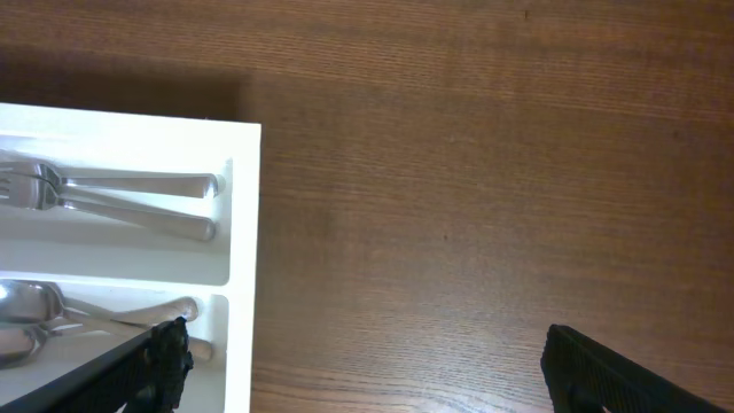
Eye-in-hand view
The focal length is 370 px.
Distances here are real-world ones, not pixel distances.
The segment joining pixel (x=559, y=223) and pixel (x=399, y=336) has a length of 16.7 centimetres.
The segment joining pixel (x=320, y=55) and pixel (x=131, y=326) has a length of 28.0 centimetres.
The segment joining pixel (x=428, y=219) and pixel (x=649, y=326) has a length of 21.7 centimetres.
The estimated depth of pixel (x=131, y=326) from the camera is 31.7 centimetres.
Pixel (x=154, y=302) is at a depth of 31.6 centimetres.
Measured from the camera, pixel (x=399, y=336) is 32.1 centimetres away.
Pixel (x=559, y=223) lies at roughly 31.4 centimetres from the camera.
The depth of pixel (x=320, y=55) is 30.0 centimetres.
